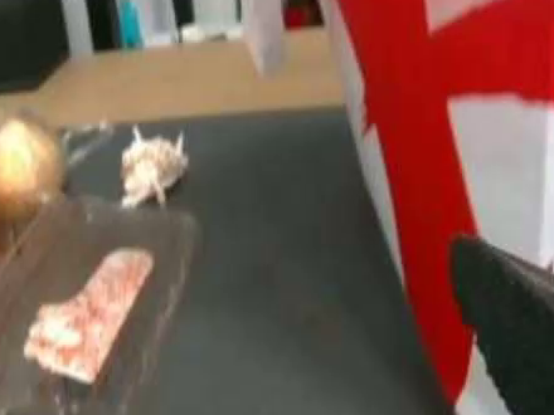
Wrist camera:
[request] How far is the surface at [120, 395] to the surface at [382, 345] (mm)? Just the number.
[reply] 151
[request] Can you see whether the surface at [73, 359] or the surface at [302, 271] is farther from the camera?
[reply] surface at [302, 271]
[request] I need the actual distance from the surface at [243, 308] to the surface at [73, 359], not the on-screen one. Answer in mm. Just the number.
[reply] 110
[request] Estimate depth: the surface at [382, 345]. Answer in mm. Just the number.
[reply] 364
